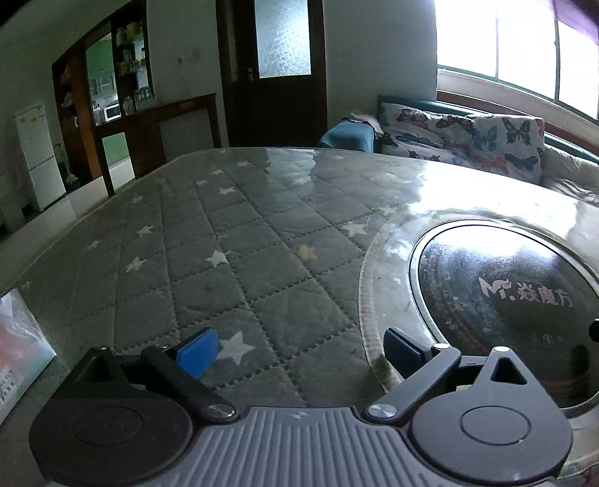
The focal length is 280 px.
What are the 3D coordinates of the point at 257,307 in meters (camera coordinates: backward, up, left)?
(-0.198, -0.030, 0.033)

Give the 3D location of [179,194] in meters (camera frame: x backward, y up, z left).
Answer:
(-0.381, 0.106, 0.185)

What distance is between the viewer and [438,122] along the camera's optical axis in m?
1.405

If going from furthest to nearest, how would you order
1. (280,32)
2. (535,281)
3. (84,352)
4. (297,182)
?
(280,32)
(297,182)
(535,281)
(84,352)

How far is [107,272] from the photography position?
0.239 metres

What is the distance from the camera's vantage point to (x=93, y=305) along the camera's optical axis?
20.1 cm

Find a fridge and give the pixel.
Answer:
(37, 150)

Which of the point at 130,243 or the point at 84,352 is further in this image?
the point at 130,243

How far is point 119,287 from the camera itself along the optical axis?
8.67 inches

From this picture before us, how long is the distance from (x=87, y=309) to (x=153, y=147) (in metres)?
2.831

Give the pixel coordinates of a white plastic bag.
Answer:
[19,345]

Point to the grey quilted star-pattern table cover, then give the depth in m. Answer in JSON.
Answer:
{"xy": [231, 239], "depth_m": 0.272}

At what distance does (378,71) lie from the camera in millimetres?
1533

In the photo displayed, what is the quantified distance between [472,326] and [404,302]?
5.7cm

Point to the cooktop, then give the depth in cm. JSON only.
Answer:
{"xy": [506, 299], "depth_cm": 19.1}

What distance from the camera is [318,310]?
0.194 meters

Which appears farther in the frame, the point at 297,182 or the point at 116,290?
the point at 297,182

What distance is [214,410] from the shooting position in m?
0.062

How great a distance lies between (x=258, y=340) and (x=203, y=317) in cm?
4.8

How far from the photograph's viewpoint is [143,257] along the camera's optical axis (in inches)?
10.13

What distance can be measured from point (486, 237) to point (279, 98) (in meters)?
2.271
